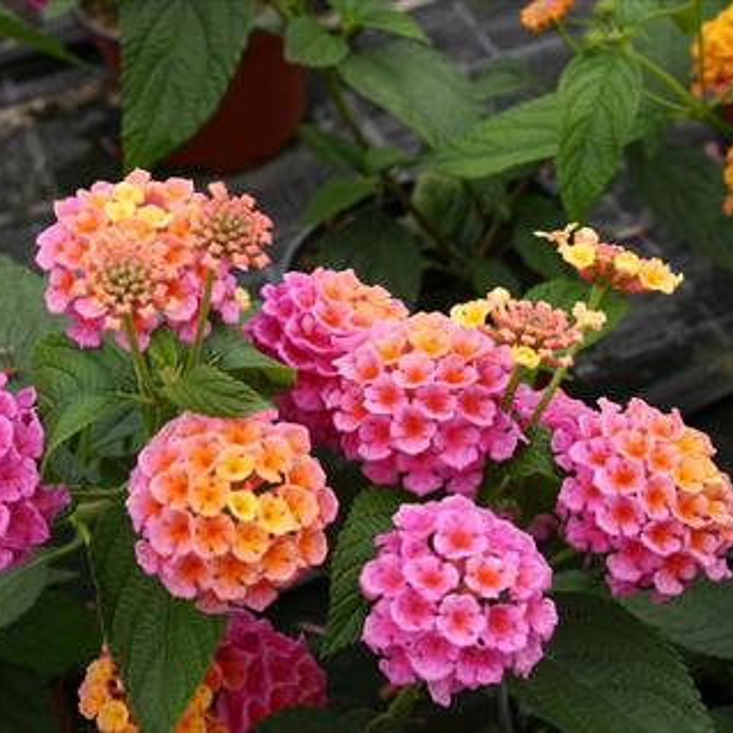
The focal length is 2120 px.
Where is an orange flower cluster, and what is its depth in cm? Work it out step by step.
Pixel: (230, 508)
Edges: (127, 508), (336, 508)
Apparent span = 336 - 127 = 209 px
Physical span: about 4.2 cm
Distance = focal length * physical span / apparent span = 2120 * 4.2 / 209 = 42.6 cm
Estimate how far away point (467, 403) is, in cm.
44.9
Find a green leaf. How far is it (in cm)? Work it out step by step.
Pixel: (352, 566)
Edges: (329, 656), (375, 490)
Apparent span = sqrt((375 - 329)^2 + (656 - 490)^2) = 172 px
Physical span: about 3.6 cm
Distance = focal length * physical span / apparent span = 2120 * 3.6 / 172 = 44.4 cm
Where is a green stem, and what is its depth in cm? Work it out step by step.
Pixel: (564, 371)
Edges: (527, 430), (603, 286)
Apparent span = sqrt((603 - 527)^2 + (430 - 286)^2) = 163 px
Physical span: about 3.6 cm
Distance = focal length * physical span / apparent span = 2120 * 3.6 / 163 = 46.8 cm
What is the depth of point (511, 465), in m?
0.459
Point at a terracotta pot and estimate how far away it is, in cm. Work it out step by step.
Pixel: (240, 106)
Edges: (79, 14), (297, 127)
Apparent span = sqrt((297 - 79)^2 + (127 - 14)^2) = 246 px
Physical span: about 11.3 cm
Distance = focal length * physical span / apparent span = 2120 * 11.3 / 246 = 97.4 cm
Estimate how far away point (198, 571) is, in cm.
43.1
